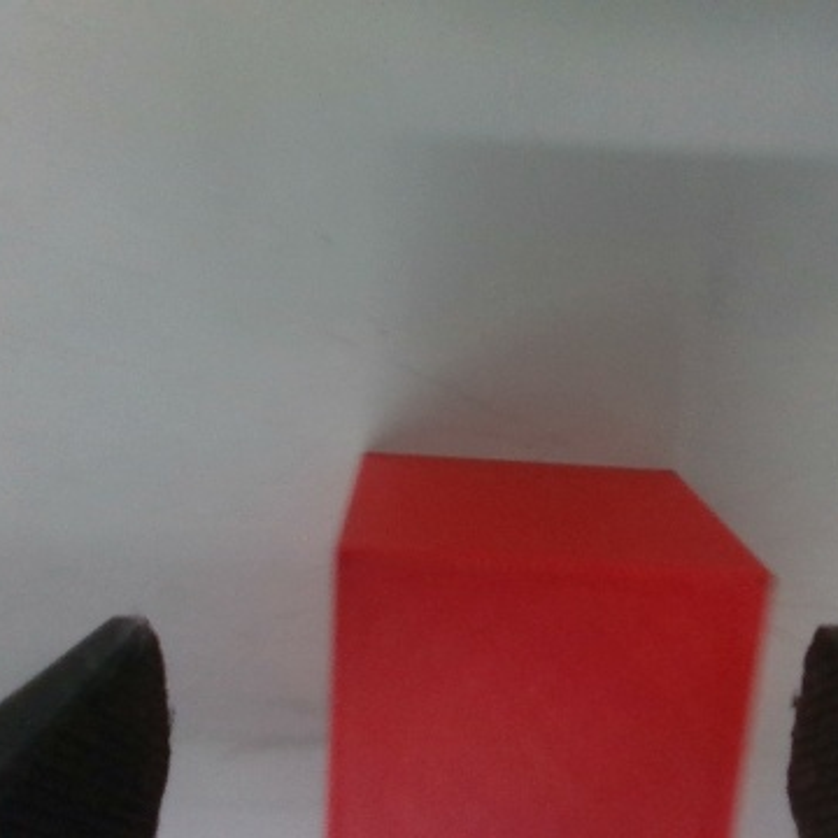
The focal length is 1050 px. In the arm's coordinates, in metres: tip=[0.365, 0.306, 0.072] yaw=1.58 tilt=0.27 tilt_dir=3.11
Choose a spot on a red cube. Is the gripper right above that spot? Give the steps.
Red cube: at (550, 641)
Spot straight below the gripper: (470, 708)
Error right in the image ≈ 0.009 m
Error up in the image ≈ 0.009 m
Image right, in the arm's axes = (cos(yaw), sin(yaw)) = (cos(1.58), sin(1.58)) = (-0.009, 1.000)
Image up, in the arm's axes = (-sin(yaw), cos(yaw)) = (-1.000, -0.009)
Move = error right * image right + error up * image up = 0.009 * (-0.009, 1.000) + 0.009 * (-1.000, -0.009) = (-0.009, 0.009) m
Goal = tip + move = (0.365, 0.306) + (-0.009, 0.009) = (0.356, 0.315) m
Length of the move = sqrt((-0.009)^2 + 0.009^2) = 0.013 m
Lined up (within 0.02 m)? 0.013 < 0.02, so yes
